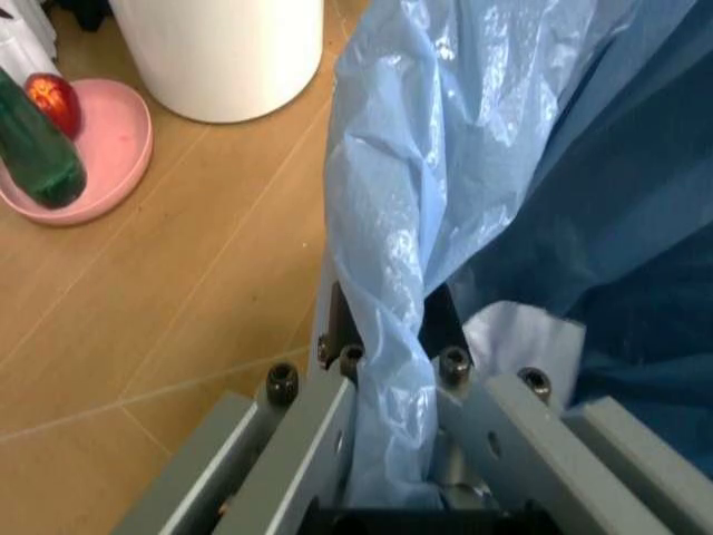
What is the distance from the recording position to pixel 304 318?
49.3 cm

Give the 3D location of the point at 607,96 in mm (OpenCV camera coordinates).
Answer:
(108, -55, 152)

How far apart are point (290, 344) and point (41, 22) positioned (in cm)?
60.5

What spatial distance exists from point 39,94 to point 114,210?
5.82 inches

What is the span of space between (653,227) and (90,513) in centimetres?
53.0

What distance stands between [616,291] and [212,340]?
43.3 centimetres

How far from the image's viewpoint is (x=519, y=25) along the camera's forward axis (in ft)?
0.360

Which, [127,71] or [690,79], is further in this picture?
[127,71]

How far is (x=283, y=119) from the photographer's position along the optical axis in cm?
62.6

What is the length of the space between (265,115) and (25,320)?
40.3cm

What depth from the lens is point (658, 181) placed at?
0.167 m

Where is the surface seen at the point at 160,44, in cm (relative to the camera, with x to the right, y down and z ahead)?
(-28.0, -24.4, 51.7)

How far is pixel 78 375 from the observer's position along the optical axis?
17.38 inches

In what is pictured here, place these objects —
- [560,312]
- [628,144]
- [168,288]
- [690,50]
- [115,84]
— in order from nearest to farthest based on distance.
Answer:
1. [690,50]
2. [628,144]
3. [560,312]
4. [168,288]
5. [115,84]

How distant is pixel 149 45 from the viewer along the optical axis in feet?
1.729

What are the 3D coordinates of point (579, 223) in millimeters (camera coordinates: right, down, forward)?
(124, -19, 198)

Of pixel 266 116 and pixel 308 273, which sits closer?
pixel 308 273

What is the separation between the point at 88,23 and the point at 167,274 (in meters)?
0.455

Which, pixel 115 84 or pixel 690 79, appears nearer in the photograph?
pixel 690 79

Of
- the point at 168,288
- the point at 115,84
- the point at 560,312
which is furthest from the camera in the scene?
the point at 115,84

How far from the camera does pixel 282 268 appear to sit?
1.701 feet

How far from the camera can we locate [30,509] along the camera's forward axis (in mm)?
387

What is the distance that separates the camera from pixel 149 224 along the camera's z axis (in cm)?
52.7
